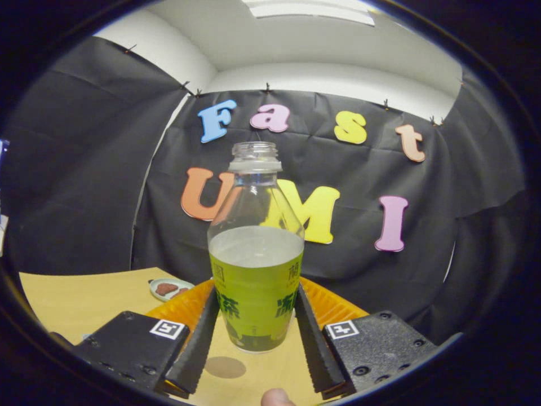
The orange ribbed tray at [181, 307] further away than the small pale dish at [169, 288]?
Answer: nope
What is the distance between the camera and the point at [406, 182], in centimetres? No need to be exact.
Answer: 70
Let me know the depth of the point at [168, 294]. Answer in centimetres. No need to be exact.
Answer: 49
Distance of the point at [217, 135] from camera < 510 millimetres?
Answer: nope
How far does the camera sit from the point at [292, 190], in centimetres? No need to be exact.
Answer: 81
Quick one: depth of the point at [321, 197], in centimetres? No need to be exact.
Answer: 78
